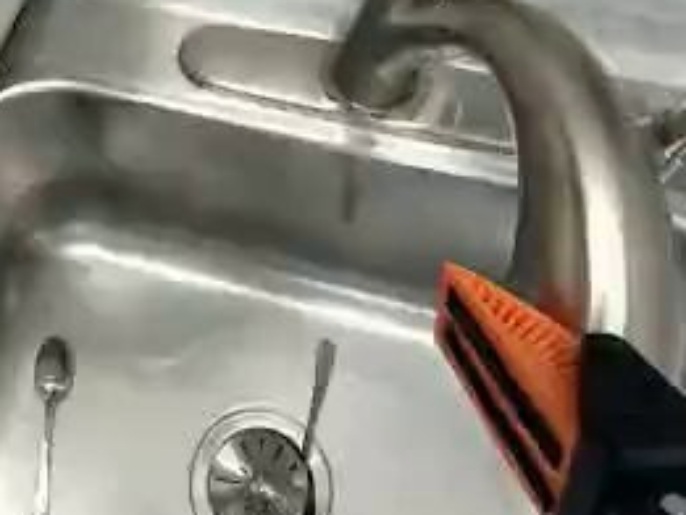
Is pixel 316,240 less than 80 cm out from the lens? (yes/no)
Answer:
yes
Tell me the distance between the camera and pixel 390,48. Report lengths in cm. Leave out the unit.
Answer:
34.2
Distance from camera to pixel 653,229: does it exceed 30 cm? (yes/no)
Answer:
no
Is the separation between pixel 316,434 and the camera under 100 cm? (yes/no)
Answer:
yes
Is pixel 148,61 at a shallower depth than pixel 424,458? (yes/no)
Answer:
yes
How distant is pixel 316,434 from pixel 148,61? Report lengths in cm. Leave out the unit.
Answer:
33.2
does pixel 595,124 sit further than 10 cm away from the lens
(yes/no)
Answer:
yes
